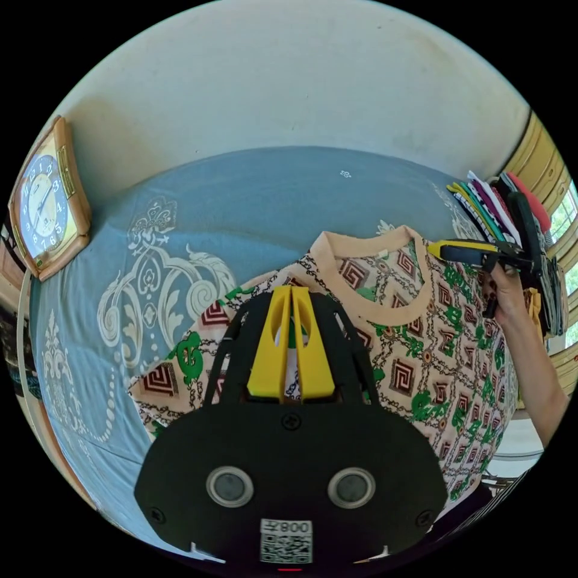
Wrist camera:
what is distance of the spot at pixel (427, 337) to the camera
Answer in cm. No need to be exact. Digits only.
19

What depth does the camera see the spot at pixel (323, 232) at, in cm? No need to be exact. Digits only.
21

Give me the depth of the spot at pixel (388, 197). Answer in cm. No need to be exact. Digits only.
28

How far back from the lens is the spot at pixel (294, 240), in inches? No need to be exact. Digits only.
9

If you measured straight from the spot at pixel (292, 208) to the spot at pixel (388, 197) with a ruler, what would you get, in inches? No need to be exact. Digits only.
8

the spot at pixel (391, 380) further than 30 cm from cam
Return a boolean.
false

